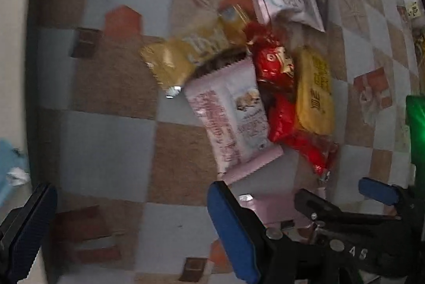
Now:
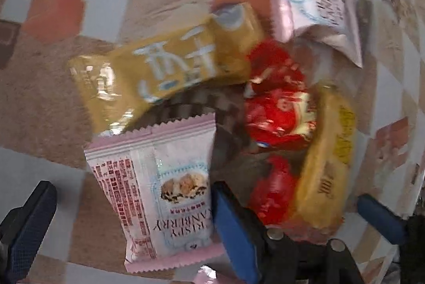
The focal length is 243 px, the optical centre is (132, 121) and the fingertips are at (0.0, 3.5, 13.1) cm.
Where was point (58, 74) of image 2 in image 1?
[132, 59]
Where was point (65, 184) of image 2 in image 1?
[141, 134]
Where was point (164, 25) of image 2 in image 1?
[193, 24]
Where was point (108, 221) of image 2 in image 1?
[177, 156]
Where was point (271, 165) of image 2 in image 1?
[275, 98]
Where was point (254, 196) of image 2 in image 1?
[270, 118]
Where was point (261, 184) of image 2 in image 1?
[272, 110]
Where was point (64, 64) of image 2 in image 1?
[135, 52]
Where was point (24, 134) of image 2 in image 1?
[111, 101]
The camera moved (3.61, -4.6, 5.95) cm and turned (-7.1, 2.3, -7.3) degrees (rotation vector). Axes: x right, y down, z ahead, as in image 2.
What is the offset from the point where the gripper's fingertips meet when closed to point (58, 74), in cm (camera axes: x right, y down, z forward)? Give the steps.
Match in image 1: (132, 59)
Lens distortion: small
Corrected for the turn = (132, 59) rotated by (7.1, -2.3, 7.3) degrees = (132, 26)
Parallax in x = 132 - 58 = 74 px
Pixels from centre = 132 - 132 = 0 px
Depth = (focal length * move right - pixels from centre * move ahead) / parallax = (243 * 3.61 - 0 * 5.95) / 74 = (877.23 - 0) / 74 = 877.23 / 74 = 11.9 cm
Right of the camera: about -3.8 cm
Down from the camera: about -2.4 cm
From the fingertips = (right, down, depth) - fingertips = (-3.8, -2.4, 11.9) - (0.0, 3.5, 13.1) = (-3.8, -5.9, -1.2) cm
Between the fingers? no
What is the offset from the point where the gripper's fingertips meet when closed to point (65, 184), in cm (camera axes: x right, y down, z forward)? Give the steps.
Match in image 1: (141, 134)
Lens distortion: small
Corrected for the turn = (141, 134) rotated by (7.1, -2.3, 7.3) degrees = (131, 104)
Parallax in y = 104 - 184 = -80 px
Pixels from centre = 104 - 121 = -17 px
Depth = (focal length * move down - pixels from centre * move ahead) / parallax = (243 * (-4.6) - (-17) * 5.95) / (-80) = (-1117.8 - (-101.15)) / (-80) = -1016.65 / (-80) = 12.7 cm
Right of the camera: about -3.7 cm
Down from the camera: about 3.4 cm
From the fingertips = (right, down, depth) - fingertips = (-3.7, 3.4, 12.7) - (0.0, 3.5, 13.1) = (-3.7, -0.1, -0.4) cm
Between the fingers? maybe
